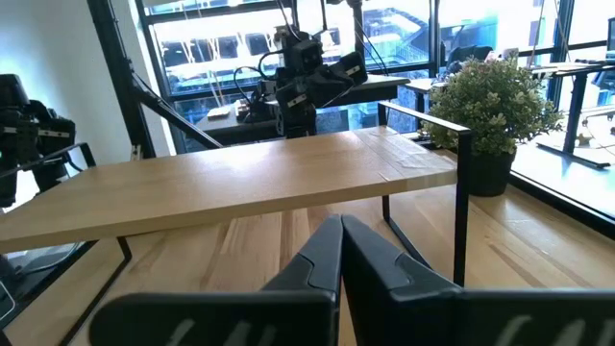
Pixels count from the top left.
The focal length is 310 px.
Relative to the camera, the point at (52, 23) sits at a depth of 1.805 meters.
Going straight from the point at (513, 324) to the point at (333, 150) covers 0.301 meters.
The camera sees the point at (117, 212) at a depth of 0.242 meters.
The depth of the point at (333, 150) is 0.334 meters.
